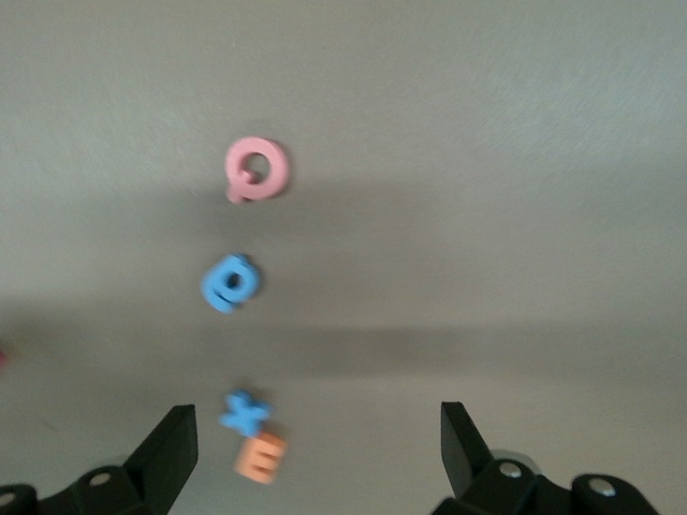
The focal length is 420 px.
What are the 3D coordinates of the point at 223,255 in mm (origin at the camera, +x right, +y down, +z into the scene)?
(-72, -2, 243)

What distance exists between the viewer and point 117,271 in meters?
0.256

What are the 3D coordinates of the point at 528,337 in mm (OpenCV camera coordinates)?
(101, 43, 228)

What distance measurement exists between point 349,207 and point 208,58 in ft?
0.357

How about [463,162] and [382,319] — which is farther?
[382,319]

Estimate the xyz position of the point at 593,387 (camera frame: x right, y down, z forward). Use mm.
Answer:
(138, 72, 230)

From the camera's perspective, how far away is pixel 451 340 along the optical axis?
0.235 meters

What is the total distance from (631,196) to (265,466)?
0.260 m

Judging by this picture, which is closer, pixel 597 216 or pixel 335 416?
pixel 597 216

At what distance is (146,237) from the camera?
9.76 inches

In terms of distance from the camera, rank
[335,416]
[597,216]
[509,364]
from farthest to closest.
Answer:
[335,416], [509,364], [597,216]

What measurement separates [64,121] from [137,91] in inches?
2.00

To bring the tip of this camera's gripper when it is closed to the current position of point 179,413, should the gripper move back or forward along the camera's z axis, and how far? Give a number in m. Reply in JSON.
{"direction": "back", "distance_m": 0.027}

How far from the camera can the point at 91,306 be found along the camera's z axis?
265 millimetres

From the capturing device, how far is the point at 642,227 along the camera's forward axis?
0.207 m

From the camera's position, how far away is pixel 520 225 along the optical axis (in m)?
0.216

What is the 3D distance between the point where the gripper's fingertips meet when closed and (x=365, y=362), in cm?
8.4

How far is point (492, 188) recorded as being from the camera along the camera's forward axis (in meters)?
0.213

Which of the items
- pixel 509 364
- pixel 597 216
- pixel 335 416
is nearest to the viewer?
pixel 597 216

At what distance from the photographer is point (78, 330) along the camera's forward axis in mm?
271

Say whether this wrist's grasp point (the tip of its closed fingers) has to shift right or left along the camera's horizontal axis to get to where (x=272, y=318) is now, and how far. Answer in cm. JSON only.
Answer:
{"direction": "left", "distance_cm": 3.3}

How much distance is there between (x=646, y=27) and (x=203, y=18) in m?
0.214

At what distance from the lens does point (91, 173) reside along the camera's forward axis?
0.800ft

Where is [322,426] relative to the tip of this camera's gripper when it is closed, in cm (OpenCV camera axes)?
(-0.4, 4.5, 9.6)

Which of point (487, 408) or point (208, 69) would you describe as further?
point (487, 408)

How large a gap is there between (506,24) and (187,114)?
0.170 metres
